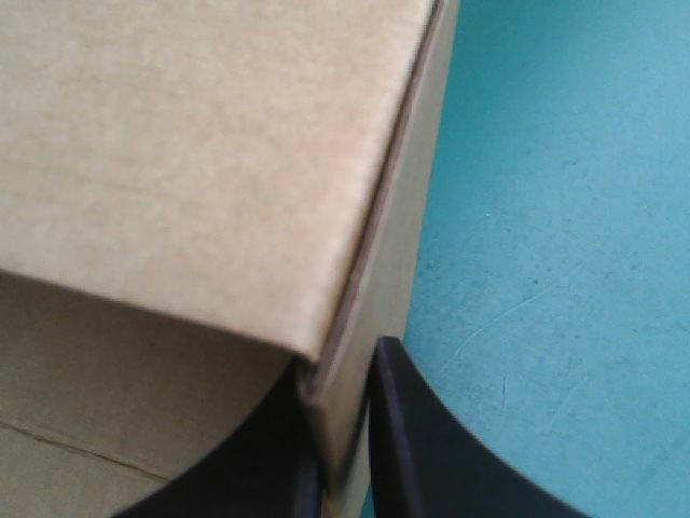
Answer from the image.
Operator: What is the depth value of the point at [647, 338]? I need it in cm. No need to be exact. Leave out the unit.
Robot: 25
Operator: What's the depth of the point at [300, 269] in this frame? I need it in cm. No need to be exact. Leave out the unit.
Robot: 8
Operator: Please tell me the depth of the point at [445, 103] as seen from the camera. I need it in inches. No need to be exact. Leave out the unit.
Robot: 13
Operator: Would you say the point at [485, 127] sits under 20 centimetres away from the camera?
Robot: no
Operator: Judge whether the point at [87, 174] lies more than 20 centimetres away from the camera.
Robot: no
